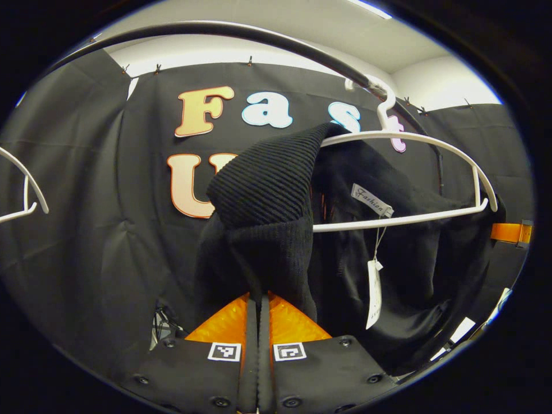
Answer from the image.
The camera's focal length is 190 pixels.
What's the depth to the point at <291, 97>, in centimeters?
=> The camera is 76.9 centimetres from the point at <291, 97>.
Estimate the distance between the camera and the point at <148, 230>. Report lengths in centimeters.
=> The point at <148, 230> sits about 75.7 centimetres away.
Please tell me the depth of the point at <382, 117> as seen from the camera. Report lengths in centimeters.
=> The point at <382, 117> sits about 14.4 centimetres away.
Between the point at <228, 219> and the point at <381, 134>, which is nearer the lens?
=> It's the point at <228, 219>.
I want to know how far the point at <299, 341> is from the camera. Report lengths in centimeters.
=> Its depth is about 7.0 centimetres.
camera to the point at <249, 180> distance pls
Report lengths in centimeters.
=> The depth is 10.6 centimetres.
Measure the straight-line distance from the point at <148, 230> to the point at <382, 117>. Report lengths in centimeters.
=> Around 99.7 centimetres, point to point.
